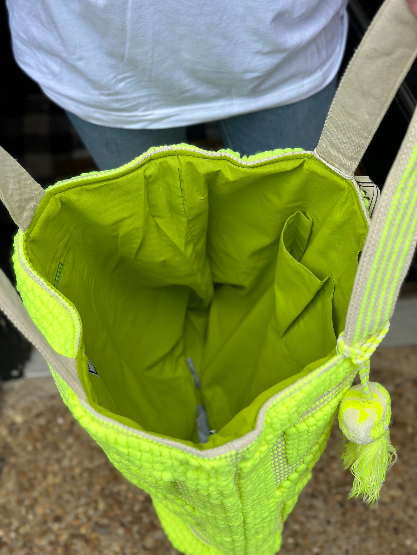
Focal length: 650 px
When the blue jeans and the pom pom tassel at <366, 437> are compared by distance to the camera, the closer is the pom pom tassel.
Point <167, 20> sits 0.79 metres from the camera.
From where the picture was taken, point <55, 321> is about 0.73 metres away.
